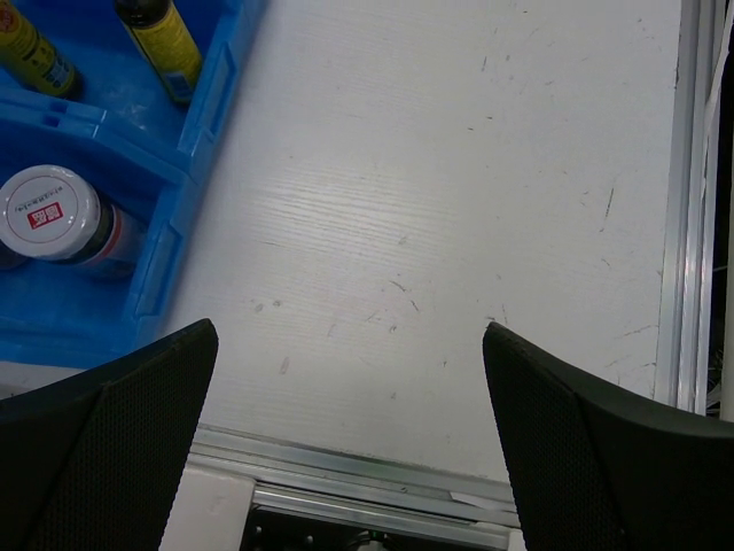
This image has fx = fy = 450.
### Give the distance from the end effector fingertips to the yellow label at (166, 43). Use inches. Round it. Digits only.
11

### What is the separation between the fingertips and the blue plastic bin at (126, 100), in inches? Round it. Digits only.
15

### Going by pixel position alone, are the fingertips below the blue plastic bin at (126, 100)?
yes

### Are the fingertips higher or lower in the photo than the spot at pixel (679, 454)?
higher

